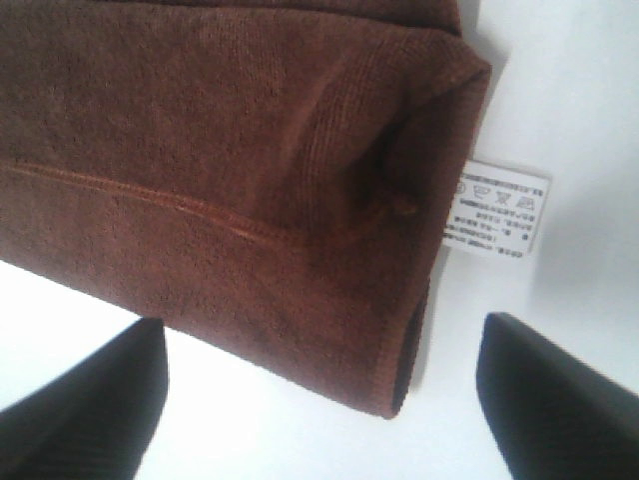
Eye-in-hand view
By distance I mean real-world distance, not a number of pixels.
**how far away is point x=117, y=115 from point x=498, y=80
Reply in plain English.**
12.9 centimeters or so.

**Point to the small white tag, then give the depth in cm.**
x=501, y=210, 14.2 centimeters

